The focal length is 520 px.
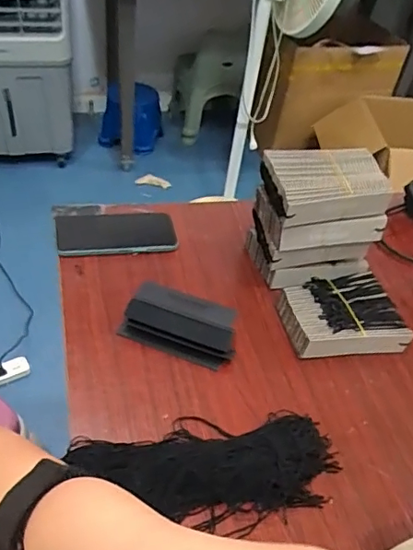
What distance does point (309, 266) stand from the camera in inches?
26.21

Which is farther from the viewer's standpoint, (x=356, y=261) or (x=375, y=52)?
(x=375, y=52)

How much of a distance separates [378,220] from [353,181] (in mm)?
54

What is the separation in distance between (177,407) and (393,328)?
0.27m

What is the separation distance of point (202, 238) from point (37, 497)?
0.56 m

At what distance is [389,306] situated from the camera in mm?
643

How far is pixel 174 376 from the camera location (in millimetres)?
560

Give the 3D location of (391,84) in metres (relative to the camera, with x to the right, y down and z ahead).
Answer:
(0.702, -0.717, 2.155)

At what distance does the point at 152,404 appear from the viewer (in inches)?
20.71

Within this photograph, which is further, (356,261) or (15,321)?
(15,321)

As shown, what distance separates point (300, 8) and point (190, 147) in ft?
3.00

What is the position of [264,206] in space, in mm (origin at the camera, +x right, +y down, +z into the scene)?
(69, -80, 654)

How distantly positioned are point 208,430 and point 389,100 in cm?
204.3

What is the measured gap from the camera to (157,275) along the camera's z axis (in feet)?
2.22

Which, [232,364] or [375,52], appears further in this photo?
[375,52]

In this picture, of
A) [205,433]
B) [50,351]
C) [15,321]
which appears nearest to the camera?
[205,433]

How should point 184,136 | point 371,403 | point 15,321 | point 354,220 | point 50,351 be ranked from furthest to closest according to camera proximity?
point 184,136
point 15,321
point 50,351
point 354,220
point 371,403

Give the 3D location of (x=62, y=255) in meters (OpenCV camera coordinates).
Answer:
(-0.189, -0.024, 0.674)

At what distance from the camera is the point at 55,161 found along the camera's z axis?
87.00 inches

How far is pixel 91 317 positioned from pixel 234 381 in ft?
0.60

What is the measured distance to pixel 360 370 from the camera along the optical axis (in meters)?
0.60

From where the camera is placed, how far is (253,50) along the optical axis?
63.09 inches

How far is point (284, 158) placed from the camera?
2.096ft
